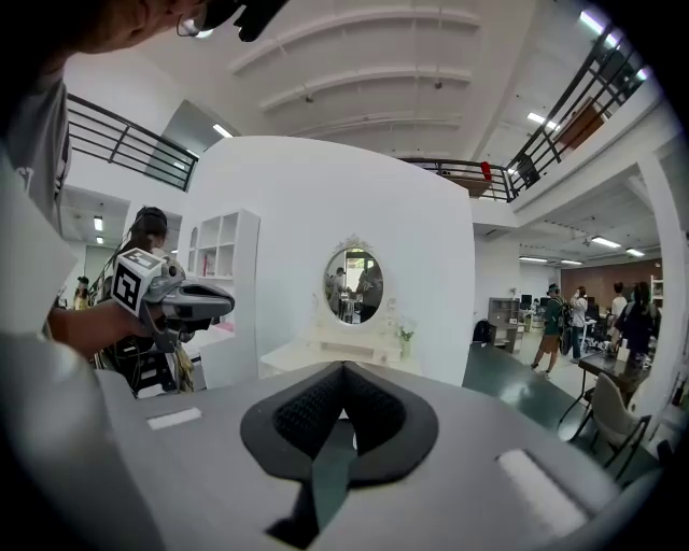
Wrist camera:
<question>please estimate depth for the spot at (404, 357)</question>
<answer>1.040 m.</answer>
<question>How far does the camera sit from the spot at (283, 284)?</question>
<answer>1.365 m.</answer>
<question>Let me check the distance from the spot at (216, 368) to the spot at (361, 145).</question>
<answer>5.953 m.</answer>
<question>The spot at (361, 145) is how far from the camera?</question>
<answer>4.186 m.</answer>
